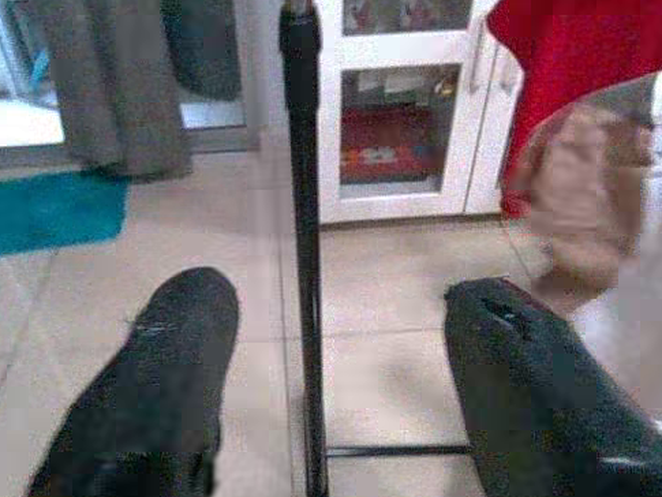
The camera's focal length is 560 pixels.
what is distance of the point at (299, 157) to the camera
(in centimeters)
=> 45.2 centimeters or so.
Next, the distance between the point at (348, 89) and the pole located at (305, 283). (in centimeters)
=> The distance is about 66.6 centimeters.
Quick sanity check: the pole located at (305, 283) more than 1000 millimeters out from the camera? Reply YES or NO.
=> NO
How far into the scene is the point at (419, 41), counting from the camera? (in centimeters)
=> Approximately 101.8 centimeters.
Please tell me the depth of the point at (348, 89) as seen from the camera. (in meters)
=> Somewhere near 1.105 meters.
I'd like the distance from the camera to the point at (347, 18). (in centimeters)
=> About 99.7 centimeters from the camera.
